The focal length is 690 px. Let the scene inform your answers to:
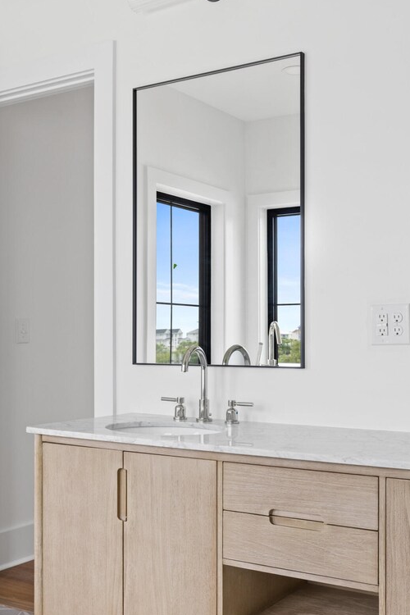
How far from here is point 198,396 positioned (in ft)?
7.67

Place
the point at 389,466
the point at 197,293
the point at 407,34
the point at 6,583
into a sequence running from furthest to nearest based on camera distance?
the point at 6,583 > the point at 197,293 > the point at 407,34 > the point at 389,466

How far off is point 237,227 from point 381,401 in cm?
72

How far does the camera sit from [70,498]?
2034 mm

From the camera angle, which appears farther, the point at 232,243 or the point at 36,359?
the point at 36,359

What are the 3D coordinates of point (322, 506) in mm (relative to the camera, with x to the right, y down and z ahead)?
(276, 467, 1597)

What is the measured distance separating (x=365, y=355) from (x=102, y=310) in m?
1.02

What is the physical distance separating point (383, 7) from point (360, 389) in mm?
1114

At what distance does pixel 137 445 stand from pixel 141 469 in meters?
0.07

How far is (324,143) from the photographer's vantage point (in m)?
2.12

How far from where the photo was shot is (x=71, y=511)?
2030 mm

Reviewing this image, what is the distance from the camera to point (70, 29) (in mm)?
2715

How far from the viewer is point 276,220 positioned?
2184 mm

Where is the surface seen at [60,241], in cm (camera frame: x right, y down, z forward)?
(-75, -34, 359)

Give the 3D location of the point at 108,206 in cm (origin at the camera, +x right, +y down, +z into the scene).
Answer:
(-36, -37, 258)

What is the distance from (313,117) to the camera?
84.2 inches

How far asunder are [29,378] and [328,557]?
7.13 ft

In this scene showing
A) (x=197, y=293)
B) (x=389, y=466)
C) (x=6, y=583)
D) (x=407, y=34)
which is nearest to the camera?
(x=389, y=466)

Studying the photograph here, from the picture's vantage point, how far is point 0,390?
3.29 metres

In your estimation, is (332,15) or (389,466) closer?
(389,466)

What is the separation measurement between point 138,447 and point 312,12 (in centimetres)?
141

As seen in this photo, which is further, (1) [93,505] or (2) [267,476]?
(1) [93,505]

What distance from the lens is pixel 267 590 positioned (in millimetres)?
1917
